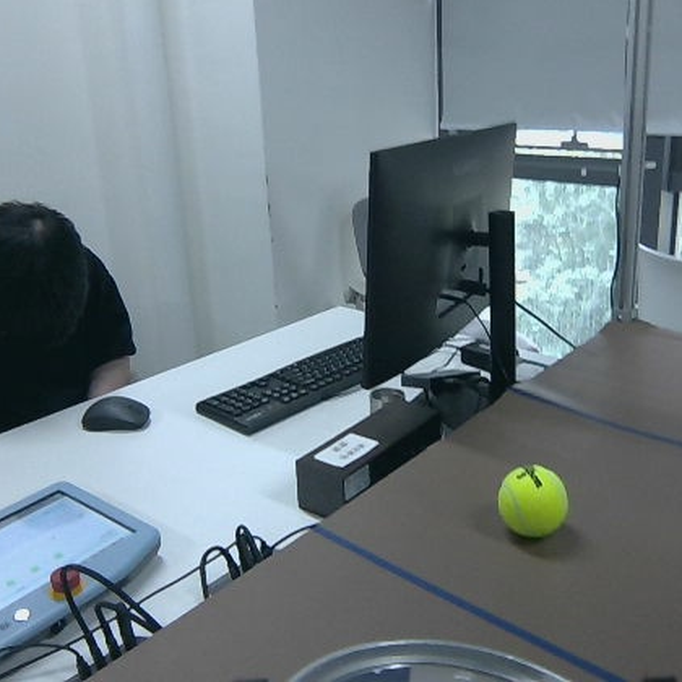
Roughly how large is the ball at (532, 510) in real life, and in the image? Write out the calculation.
Physical span ~ 6.8 cm
Edge pixels: (532, 465), (532, 536)
Apparent span = 536 - 465 = 71 px
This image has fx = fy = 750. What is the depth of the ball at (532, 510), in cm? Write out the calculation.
Depth = focal length * physical span / apparent span = 750 * 6.8 / 71 = 71.8 cm
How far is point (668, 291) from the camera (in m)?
2.02
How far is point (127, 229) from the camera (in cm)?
252.4
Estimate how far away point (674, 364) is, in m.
1.16
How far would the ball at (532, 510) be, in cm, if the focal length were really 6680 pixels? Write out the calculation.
Depth = focal length * physical span / apparent span = 6680 * 6.8 / 71 = 639.8 cm
